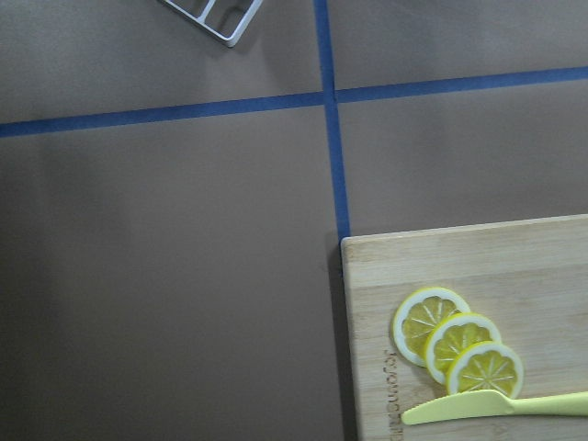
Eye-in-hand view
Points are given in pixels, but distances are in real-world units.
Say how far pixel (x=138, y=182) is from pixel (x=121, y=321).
about 4.2 inches

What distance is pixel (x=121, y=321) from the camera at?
about 12.9 inches

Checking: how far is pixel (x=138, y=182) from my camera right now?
about 12.8 inches

